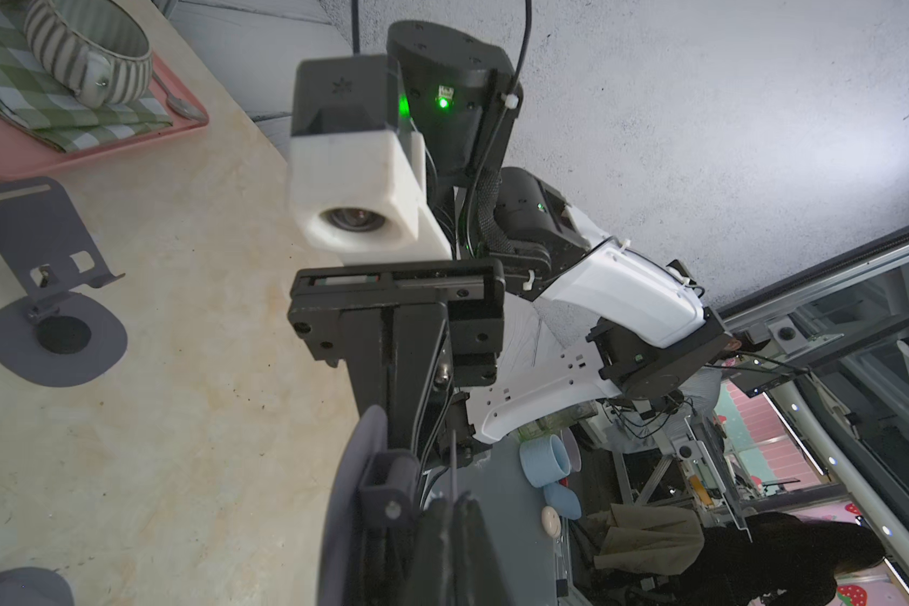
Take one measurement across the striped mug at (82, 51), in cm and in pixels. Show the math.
Physical size ~ 10.6 cm
Opposite edges: (56, 79), (123, 9)
Size in the image = sqrt((123 - 56)**2 + (79 - 9)**2) = 97 px
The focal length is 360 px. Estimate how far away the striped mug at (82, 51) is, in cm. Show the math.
Depth = focal length * physical size / size in the image = 360 * 10.6 / 97 = 39.3 cm
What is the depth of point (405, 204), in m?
0.090
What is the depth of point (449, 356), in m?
0.164
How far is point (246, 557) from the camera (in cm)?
36.0
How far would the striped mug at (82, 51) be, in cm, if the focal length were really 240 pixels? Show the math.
Depth = focal length * physical size / size in the image = 240 * 10.6 / 97 = 26.2 cm
